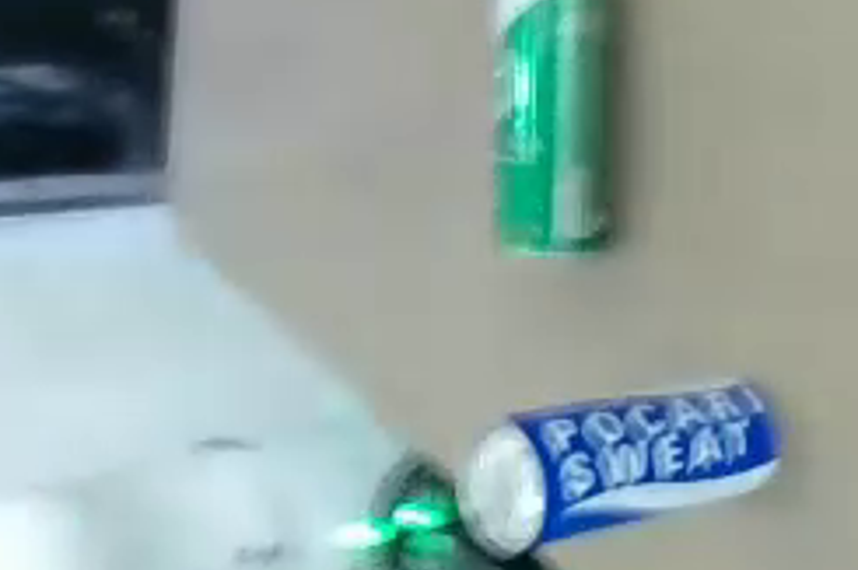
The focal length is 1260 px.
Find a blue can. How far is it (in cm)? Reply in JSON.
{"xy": [569, 470], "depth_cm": 47.3}
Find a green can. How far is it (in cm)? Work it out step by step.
Position in the image: (555, 8)
Edges: (499, 107), (604, 109)
Apparent size = sqrt((604 - 499)^2 + (109 - 107)^2) = 105 px
Physical size ≈ 4.8 cm
Distance = focal length * physical size / apparent size = 1260 * 4.8 / 105 = 57.6 cm
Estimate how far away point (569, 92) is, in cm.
55.0
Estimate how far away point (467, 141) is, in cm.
68.0
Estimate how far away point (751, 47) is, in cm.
50.8
